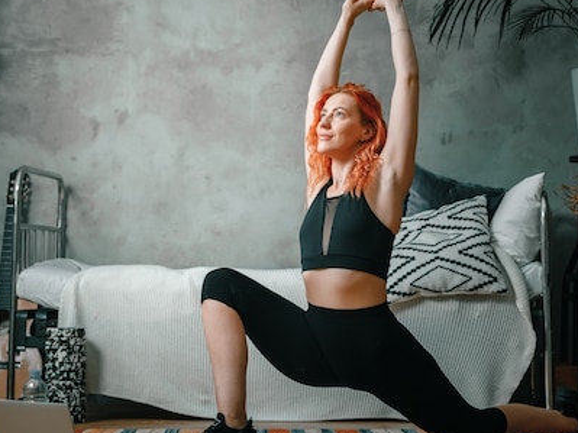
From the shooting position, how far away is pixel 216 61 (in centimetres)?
482

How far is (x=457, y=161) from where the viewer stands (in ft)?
15.6

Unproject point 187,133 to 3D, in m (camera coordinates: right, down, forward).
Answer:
(-0.42, -0.35, 4.80)

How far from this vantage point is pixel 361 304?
2925 mm

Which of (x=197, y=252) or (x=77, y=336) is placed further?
(x=197, y=252)

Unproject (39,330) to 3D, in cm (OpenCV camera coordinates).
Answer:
(-87, 40, 400)

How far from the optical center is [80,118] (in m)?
4.80

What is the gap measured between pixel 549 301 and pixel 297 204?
4.29 feet

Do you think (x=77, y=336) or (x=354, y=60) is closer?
(x=77, y=336)

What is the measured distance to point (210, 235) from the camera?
15.7ft

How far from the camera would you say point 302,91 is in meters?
4.80

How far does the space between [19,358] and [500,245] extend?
185 centimetres

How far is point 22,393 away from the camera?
4105 millimetres

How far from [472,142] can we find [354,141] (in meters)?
1.83

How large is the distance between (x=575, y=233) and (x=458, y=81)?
777 mm

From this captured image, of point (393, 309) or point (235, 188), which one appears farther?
point (235, 188)

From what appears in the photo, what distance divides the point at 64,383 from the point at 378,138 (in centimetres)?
142

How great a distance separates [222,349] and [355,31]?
2213 millimetres

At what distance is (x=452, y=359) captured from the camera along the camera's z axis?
3.82 metres

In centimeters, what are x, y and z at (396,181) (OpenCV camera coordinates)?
(27, -9, 296)

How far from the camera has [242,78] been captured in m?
4.81
